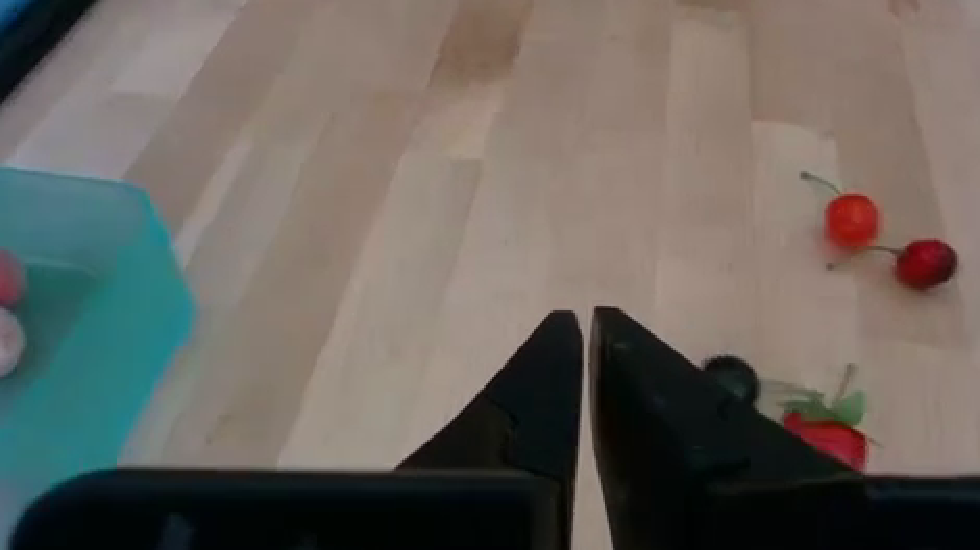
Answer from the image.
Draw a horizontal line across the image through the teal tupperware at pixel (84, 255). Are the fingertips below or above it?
Below.

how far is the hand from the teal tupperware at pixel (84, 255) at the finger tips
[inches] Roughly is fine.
12 in.

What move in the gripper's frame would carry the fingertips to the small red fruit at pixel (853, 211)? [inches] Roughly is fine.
Right 6 in, then down 2 in, then forward 8 in.

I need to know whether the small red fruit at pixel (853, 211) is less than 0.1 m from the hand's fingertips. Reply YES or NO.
NO.

